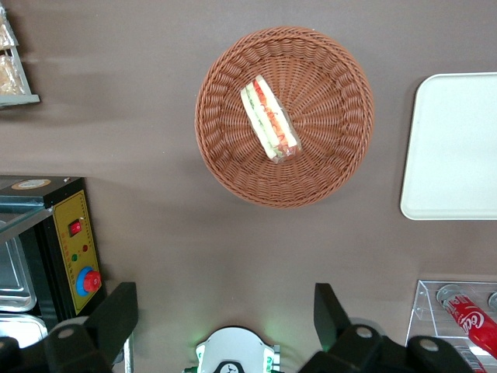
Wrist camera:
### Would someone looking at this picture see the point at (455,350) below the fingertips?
yes

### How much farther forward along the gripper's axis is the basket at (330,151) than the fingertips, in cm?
39.5

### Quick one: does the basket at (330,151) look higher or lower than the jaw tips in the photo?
higher

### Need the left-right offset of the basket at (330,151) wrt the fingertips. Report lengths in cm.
15.9 to the right

